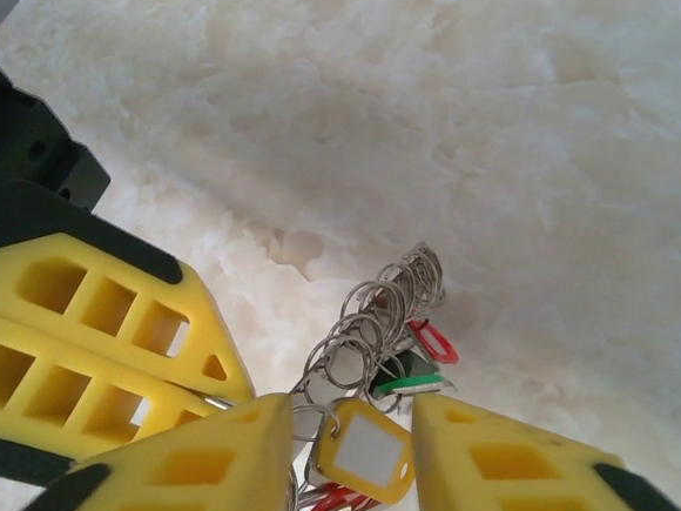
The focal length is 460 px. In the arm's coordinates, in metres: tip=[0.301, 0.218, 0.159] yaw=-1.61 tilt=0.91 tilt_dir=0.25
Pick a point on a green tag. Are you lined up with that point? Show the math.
Green tag: at (409, 383)
Going straight down, the gripper lands at: (399, 422)
Offset right in the image ~ -0.002 m
Offset up in the image ~ 0.013 m
Image right, in the arm's axes = (cos(yaw), sin(yaw)) = (cos(-1.61), sin(-1.61)) = (-0.039, -0.999)
Image up, in the arm's axes = (-sin(yaw), cos(yaw)) = (0.999, -0.039)
Move = offset right * image right + offset up * image up = -0.002 * (-0.039, -0.999) + 0.013 * (0.999, -0.039) = (0.013, 0.001) m
Target = tip + move = (0.301, 0.218) + (0.013, 0.001) = (0.314, 0.219) m
Distance to move = sqrt(0.013**2 + 0.001**2) = 0.013 m
Lined up (within 0.02 m)? 0.013 < 0.02, so yes
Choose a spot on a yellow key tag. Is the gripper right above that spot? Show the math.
Yellow key tag: at (368, 456)
Going straight down, the gripper lands at: (399, 422)
Offset right in the image ~ -0.009 m
Offset up in the image ~ -0.008 m
Image right, in the arm's axes = (cos(yaw), sin(yaw)) = (cos(-1.61), sin(-1.61)) = (-0.039, -0.999)
Image up, in the arm's axes = (-sin(yaw), cos(yaw)) = (0.999, -0.039)
Move = offset right * image right + offset up * image up = -0.009 * (-0.039, -0.999) + (-0.008) * (0.999, -0.039) = (-0.008, 0.009) m
Target = tip + move = (0.301, 0.218) + (-0.008, 0.009) = (0.293, 0.227) m
Distance to move = sqrt((-0.008)**2 + 0.009**2) = 0.012 m
Lined up (within 0.02 m)? 0.012 < 0.02, so yes
